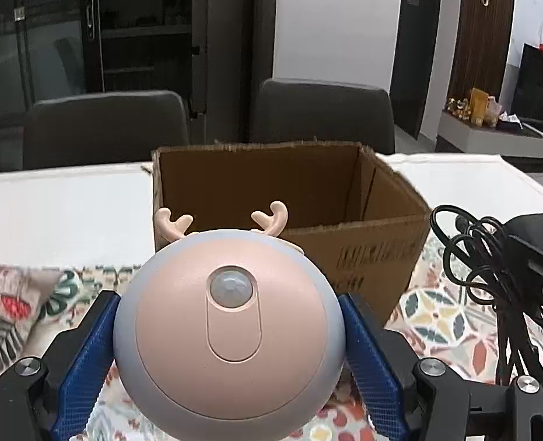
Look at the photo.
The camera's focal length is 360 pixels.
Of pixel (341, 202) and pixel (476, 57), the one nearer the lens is pixel (341, 202).
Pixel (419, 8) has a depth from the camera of 2.663 metres.
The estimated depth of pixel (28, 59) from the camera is 1.168 metres.
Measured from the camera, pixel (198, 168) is 0.357 metres away.
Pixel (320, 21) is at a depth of 1.318 metres.
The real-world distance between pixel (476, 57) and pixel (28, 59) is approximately 3.047 metres.
